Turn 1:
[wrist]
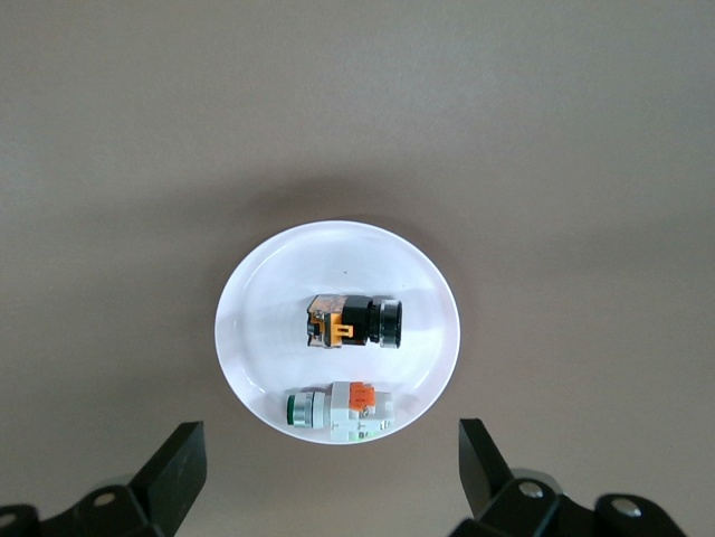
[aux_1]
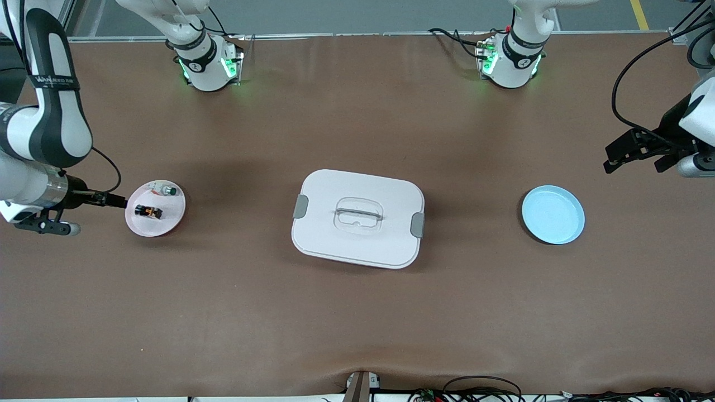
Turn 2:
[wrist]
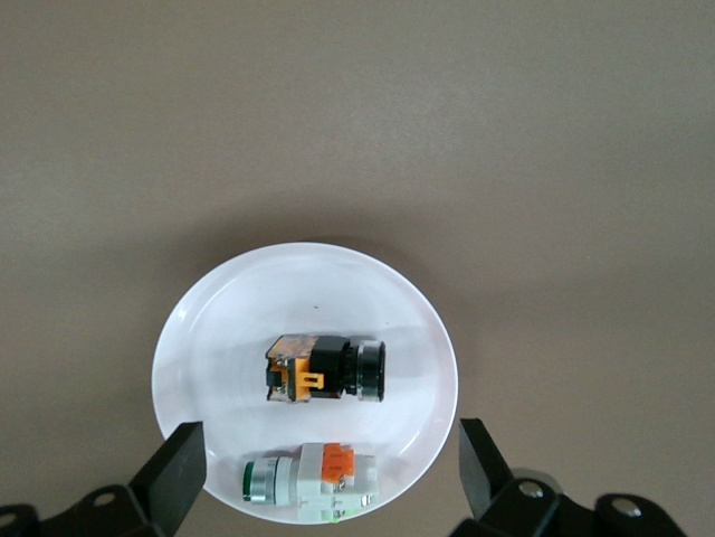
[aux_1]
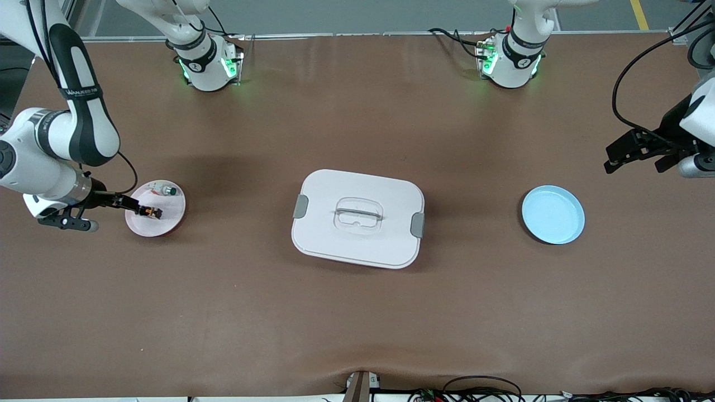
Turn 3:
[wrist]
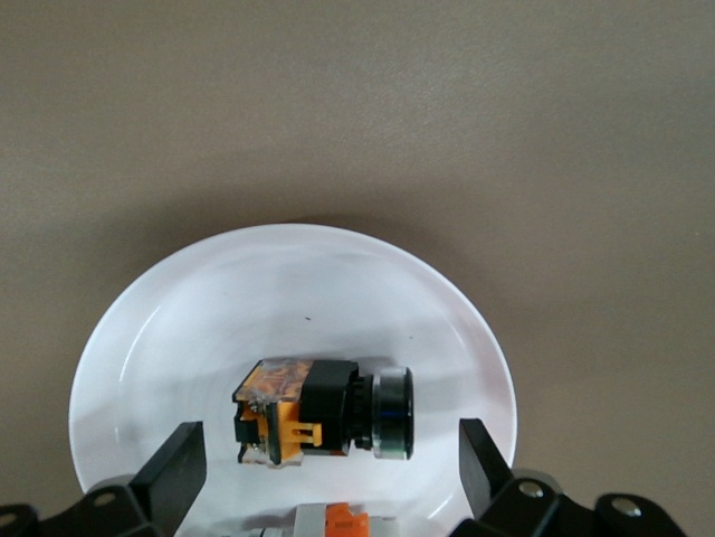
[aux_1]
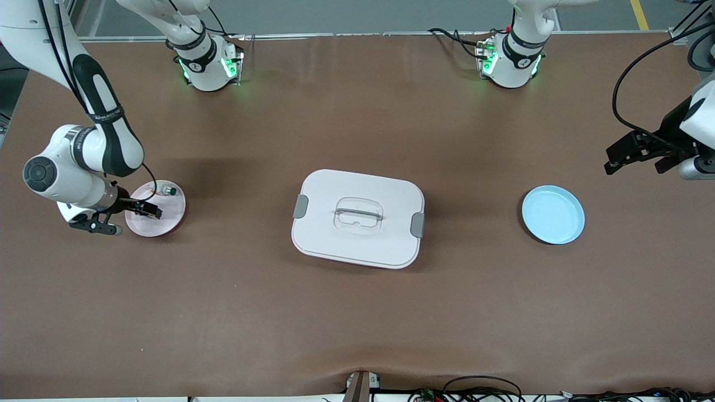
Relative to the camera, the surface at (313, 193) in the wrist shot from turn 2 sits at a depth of 26cm.
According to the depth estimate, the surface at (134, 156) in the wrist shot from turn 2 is 25cm from the camera.
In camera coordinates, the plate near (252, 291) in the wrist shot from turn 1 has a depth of 33cm.
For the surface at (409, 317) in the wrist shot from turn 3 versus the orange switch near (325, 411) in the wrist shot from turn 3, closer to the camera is the orange switch near (325, 411) in the wrist shot from turn 3.
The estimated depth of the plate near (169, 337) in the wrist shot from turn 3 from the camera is 18cm.
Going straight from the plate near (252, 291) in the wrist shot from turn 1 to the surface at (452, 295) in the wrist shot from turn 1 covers 16cm.
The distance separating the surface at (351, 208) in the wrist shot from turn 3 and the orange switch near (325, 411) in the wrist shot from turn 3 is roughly 8cm.
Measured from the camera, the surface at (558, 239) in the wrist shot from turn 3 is 19cm away.
